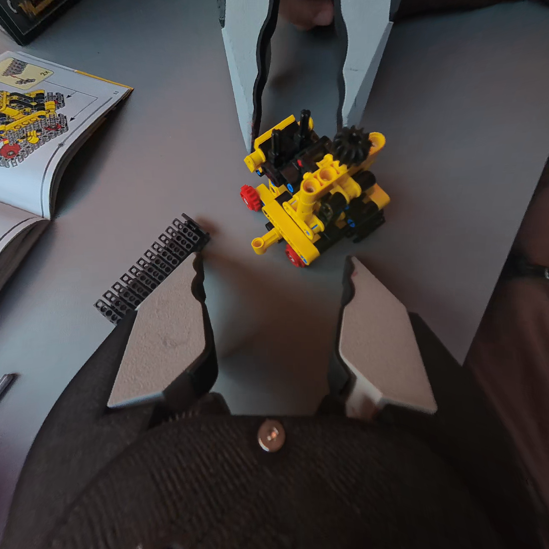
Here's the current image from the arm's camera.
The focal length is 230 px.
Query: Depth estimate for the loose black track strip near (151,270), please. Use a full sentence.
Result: The loose black track strip near (151,270) has a depth from the camera of 0.141 metres.
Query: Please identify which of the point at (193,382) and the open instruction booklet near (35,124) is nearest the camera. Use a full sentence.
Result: Of the point at (193,382) and the open instruction booklet near (35,124), the camera is closer to the point at (193,382).
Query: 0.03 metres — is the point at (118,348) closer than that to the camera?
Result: no
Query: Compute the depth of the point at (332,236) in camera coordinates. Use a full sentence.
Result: The camera sees the point at (332,236) at a depth of 0.119 metres.
